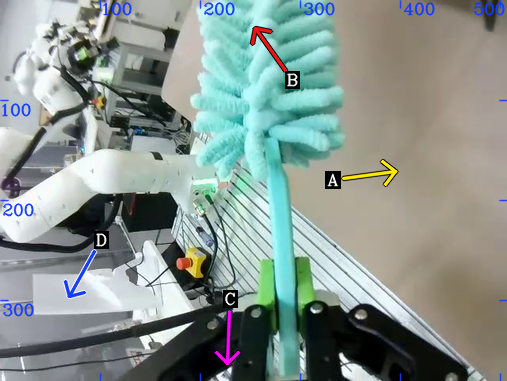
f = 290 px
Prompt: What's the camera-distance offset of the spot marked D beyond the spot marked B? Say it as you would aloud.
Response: Six hundred one millimetres.

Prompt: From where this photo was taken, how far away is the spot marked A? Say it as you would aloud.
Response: Three hundred thirty-six millimetres.

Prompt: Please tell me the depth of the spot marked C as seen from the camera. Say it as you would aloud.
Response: Ninety-nine millimetres.

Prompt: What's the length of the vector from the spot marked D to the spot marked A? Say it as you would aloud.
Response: Nine hundred millimetres.

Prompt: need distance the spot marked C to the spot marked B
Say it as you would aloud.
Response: One hundred fifty-three millimetres.

